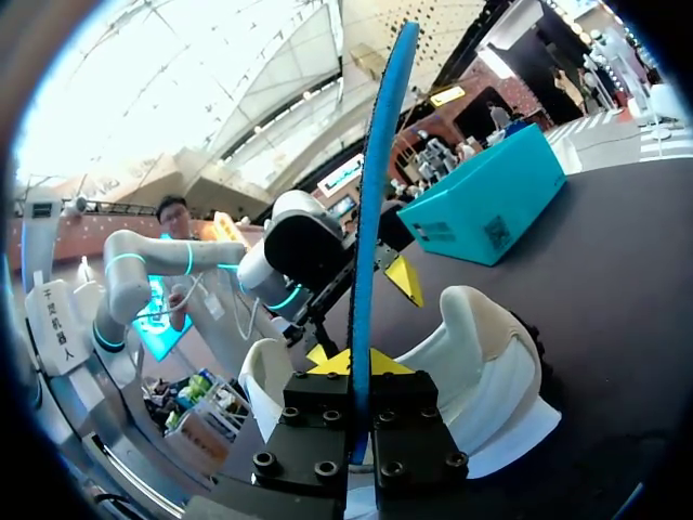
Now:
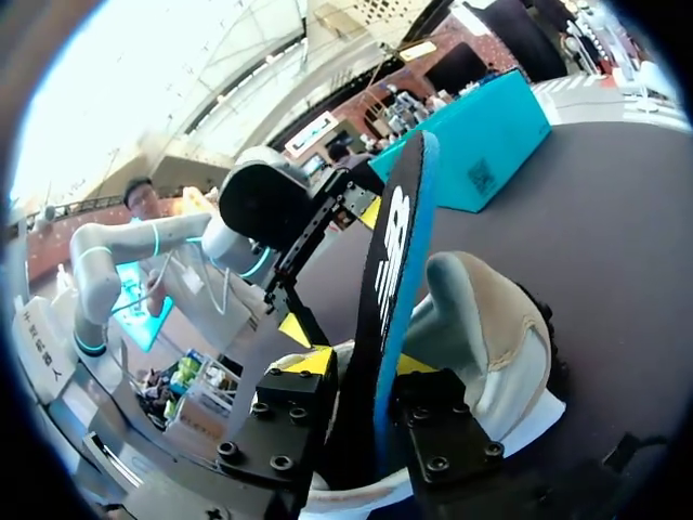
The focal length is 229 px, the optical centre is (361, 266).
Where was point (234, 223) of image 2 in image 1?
[274, 261]
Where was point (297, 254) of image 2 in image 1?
[328, 295]
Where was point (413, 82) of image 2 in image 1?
[442, 128]
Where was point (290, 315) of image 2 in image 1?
[318, 346]
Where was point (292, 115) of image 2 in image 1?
[326, 154]
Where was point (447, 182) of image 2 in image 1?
[466, 237]
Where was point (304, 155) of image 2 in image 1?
[336, 195]
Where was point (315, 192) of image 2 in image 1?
[348, 244]
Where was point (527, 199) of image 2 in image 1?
[538, 253]
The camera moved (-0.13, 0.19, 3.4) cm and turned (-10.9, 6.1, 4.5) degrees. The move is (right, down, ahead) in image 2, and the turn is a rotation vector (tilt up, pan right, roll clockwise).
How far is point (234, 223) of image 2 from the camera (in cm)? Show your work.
Match in image 1: (274, 261)
Lens distortion: too large to triangulate
Estimated depth ≈ 17.9 cm
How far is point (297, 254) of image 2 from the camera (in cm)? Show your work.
Match in image 1: (328, 295)
Lens distortion: small
With the camera's turn undone = (328, 295) rotated by (10.9, -6.1, -4.5) degrees = (304, 255)
Parallax in x = 304 − 297 = 7 px, too small to triangulate
Estimated depth ≈ 20.8 cm
